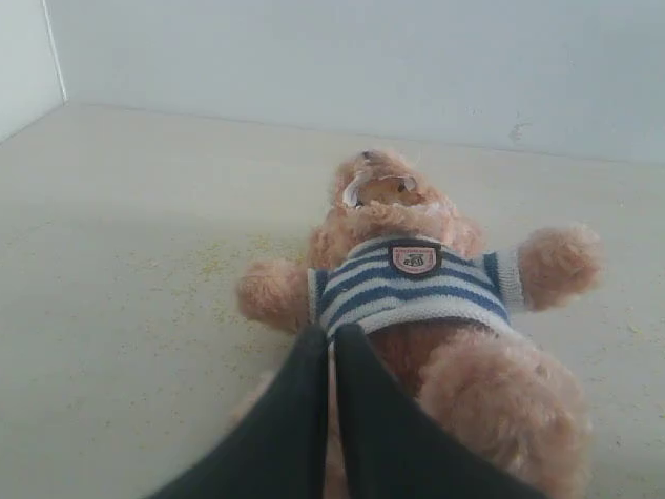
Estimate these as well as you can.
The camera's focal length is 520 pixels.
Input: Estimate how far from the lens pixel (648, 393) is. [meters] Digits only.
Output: 0.336
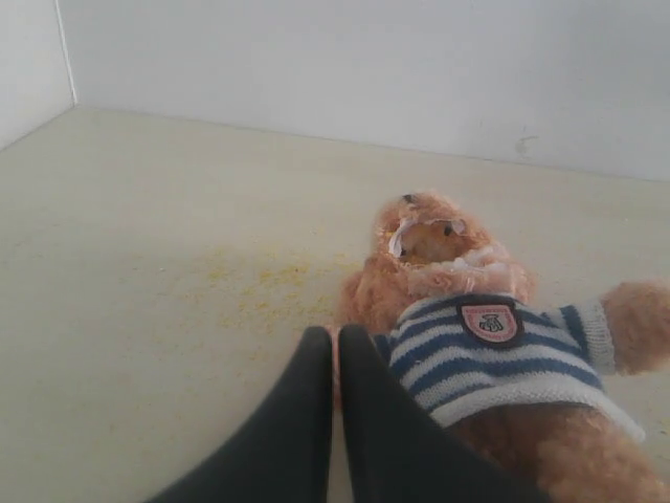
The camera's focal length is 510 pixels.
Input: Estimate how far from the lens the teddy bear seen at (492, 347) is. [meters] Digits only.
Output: 0.244
